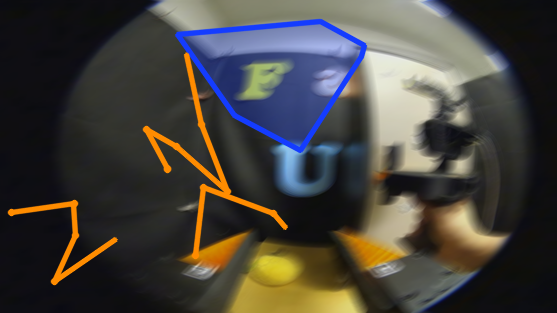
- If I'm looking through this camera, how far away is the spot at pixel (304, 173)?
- 79.4 centimetres
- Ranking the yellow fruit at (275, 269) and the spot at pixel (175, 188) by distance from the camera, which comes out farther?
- the spot at pixel (175, 188)
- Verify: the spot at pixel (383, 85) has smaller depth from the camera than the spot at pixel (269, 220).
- yes
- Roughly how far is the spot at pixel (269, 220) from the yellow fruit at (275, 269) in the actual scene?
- 37.0 centimetres
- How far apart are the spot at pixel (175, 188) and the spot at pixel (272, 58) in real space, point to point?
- 105.1 centimetres
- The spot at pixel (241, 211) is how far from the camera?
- 82.8 centimetres
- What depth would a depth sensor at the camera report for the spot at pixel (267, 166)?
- 82.3 centimetres
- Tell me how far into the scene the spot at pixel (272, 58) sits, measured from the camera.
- 87.1 centimetres
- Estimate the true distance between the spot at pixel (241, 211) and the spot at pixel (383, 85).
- 90.1 centimetres
